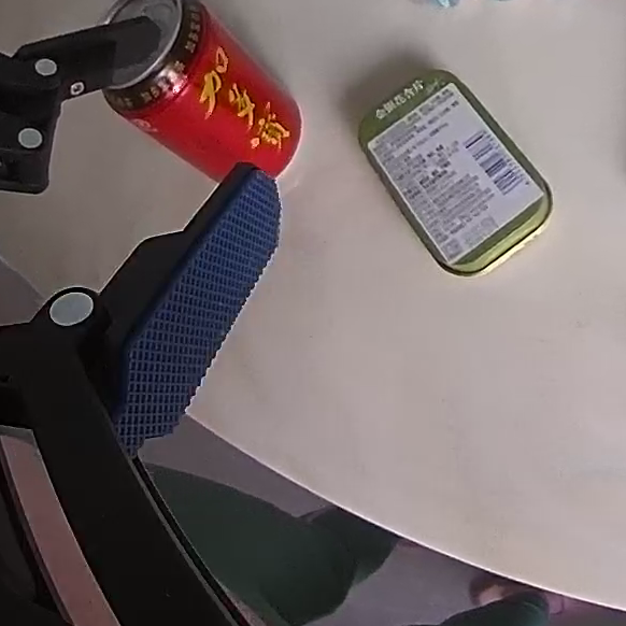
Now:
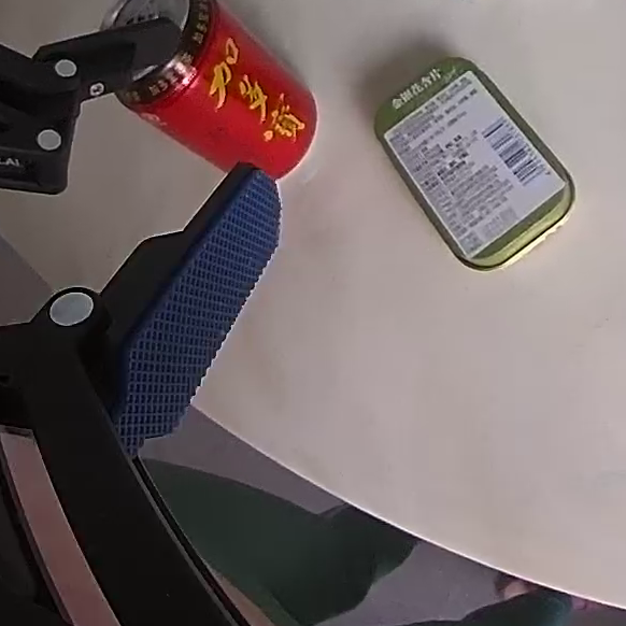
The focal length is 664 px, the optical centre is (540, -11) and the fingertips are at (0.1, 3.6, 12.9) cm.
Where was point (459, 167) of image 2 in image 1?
[441, 176]
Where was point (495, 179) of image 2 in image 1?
[476, 188]
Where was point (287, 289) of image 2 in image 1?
[272, 294]
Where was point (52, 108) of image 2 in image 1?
[33, 107]
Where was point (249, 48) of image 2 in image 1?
[237, 57]
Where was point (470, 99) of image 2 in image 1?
[452, 111]
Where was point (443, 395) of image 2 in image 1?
[425, 396]
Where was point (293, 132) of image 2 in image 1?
[278, 140]
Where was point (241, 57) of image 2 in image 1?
[231, 66]
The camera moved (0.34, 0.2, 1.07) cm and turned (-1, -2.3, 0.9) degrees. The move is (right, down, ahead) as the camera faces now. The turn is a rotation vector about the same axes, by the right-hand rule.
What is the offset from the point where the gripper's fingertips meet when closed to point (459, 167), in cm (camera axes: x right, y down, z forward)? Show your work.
In image 1: (441, 176)
Lens distortion: too large to triangulate
Depth by eye ≈ 27.7 cm
Right of the camera ≈ -3.5 cm
Down from the camera ≈ 7.7 cm
From the fingertips = (right, down, depth) - fingertips = (-3.5, 7.7, 27.7) - (0.1, 3.6, 12.9) = (-3.6, 4.1, 14.8) cm
Would the fingertips close on that exact spot? no
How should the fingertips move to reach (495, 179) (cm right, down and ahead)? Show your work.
In image 1: (476, 188)
Lens distortion: too large to triangulate
Depth by eye ≈ 27.1 cm
Right of the camera ≈ -1.9 cm
Down from the camera ≈ 8.0 cm
From the fingertips = (right, down, depth) - fingertips = (-1.9, 8.0, 27.1) - (0.1, 3.6, 12.9) = (-2.0, 4.4, 14.2) cm
Would the fingertips close on that exact spot? no
